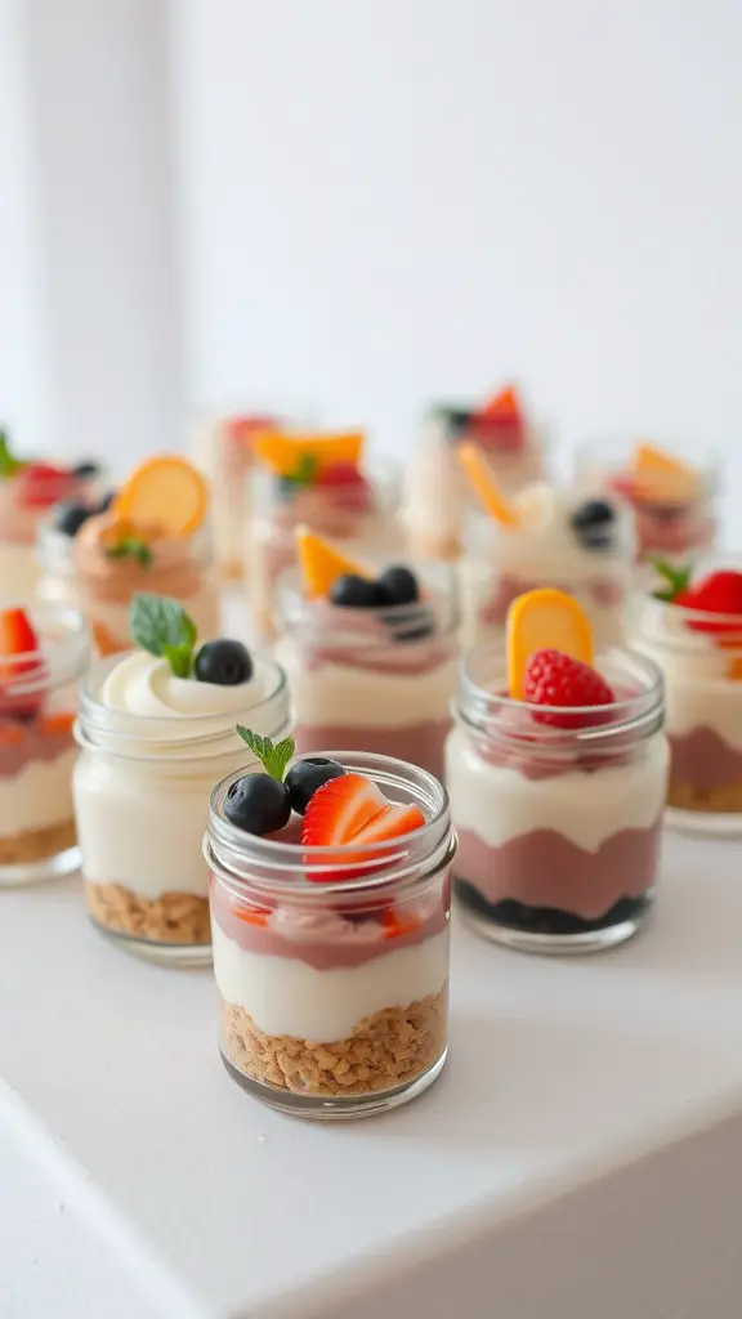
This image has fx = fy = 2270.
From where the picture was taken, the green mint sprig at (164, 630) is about 67.9 cm away.
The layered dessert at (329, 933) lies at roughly 56.8 cm from the camera.
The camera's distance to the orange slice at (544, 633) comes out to 66.9 cm.
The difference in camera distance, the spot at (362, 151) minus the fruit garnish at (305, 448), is 29.6 cm.
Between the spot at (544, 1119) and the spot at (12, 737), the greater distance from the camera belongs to the spot at (12, 737).
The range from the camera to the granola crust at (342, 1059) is 57.9 cm.
